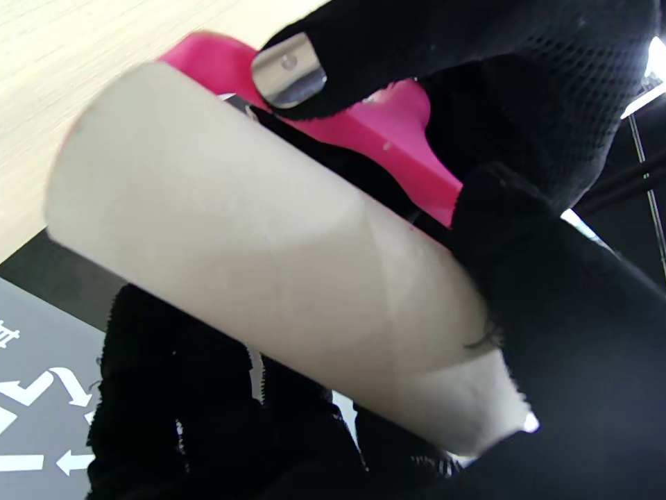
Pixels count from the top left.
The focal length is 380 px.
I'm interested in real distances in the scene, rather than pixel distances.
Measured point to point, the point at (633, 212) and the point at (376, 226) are 132.5 inches apart.
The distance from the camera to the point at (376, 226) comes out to 3.1 inches.
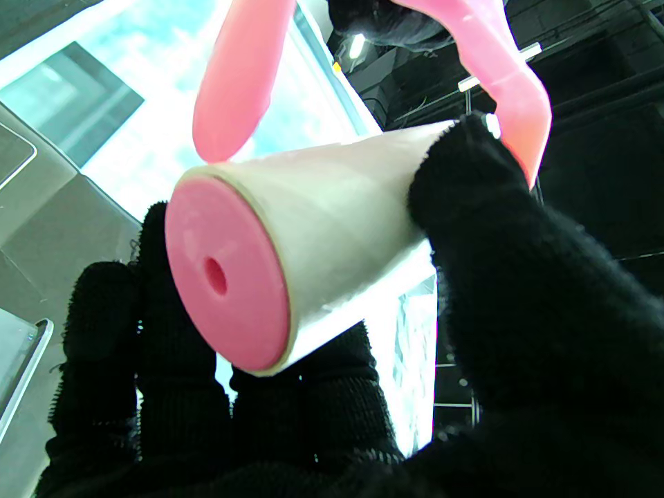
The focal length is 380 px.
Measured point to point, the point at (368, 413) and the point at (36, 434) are 17.0 inches apart.
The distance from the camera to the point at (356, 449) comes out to 3.7 inches.
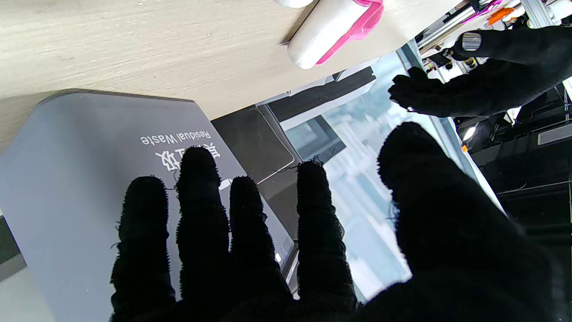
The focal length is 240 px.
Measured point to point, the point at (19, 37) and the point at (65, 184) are 3.8 inches apart.
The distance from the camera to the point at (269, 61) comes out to 13.9 inches.
